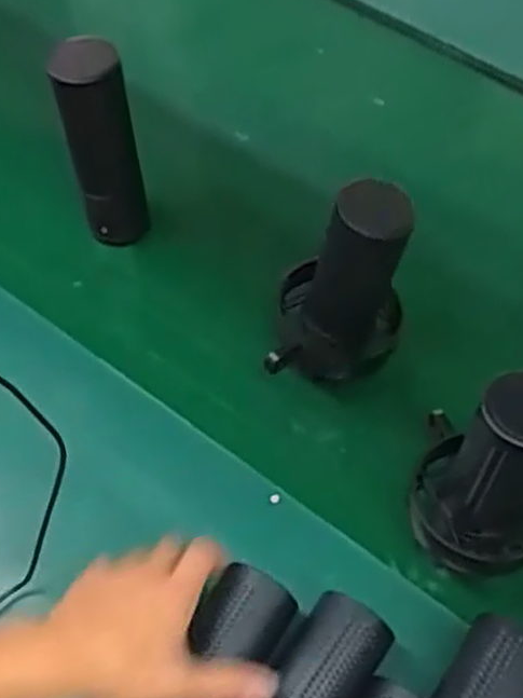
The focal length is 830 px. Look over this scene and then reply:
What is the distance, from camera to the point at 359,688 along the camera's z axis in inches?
19.46

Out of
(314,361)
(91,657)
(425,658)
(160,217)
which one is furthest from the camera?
(160,217)

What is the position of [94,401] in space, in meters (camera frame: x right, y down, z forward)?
(-0.132, 0.042, 0.653)

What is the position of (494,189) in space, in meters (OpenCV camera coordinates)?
(0.246, -0.166, 0.897)

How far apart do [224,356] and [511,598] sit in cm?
31.8

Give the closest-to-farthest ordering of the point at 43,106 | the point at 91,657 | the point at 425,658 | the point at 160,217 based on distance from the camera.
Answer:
the point at 91,657 → the point at 425,658 → the point at 160,217 → the point at 43,106

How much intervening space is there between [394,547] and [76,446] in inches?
10.74

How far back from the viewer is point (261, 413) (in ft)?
2.416

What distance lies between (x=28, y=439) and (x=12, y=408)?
0.093 ft

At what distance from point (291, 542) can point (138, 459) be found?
5.41 inches

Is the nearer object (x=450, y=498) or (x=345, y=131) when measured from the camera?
(x=450, y=498)

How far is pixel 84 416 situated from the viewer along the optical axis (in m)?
0.649

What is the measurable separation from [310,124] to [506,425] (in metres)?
0.478

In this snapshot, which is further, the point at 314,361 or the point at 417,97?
the point at 417,97

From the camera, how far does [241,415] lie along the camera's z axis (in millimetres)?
741

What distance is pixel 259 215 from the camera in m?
0.832

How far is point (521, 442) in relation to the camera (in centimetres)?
46.4

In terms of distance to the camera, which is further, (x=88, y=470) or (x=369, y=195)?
(x=88, y=470)

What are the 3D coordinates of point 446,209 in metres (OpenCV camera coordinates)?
(0.196, -0.145, 0.897)

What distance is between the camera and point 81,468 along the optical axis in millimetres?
640

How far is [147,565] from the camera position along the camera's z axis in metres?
0.499

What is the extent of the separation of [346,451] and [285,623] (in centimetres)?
21.6

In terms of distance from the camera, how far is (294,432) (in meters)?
0.733
